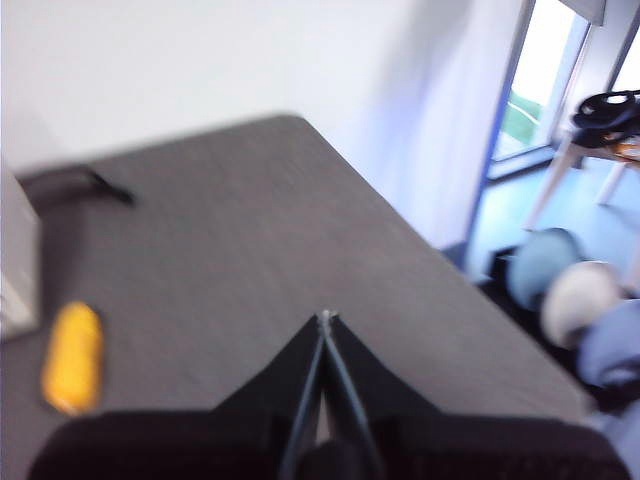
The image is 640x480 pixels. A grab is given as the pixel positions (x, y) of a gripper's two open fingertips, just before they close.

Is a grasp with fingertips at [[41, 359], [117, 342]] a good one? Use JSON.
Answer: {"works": true}

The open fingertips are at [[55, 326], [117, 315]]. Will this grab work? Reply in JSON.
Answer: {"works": false, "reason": "off_balance"}

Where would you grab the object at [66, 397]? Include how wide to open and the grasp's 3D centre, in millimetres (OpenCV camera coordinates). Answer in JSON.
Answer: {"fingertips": [[41, 367], [115, 357]], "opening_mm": 78, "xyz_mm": [-277, 138, 504]}

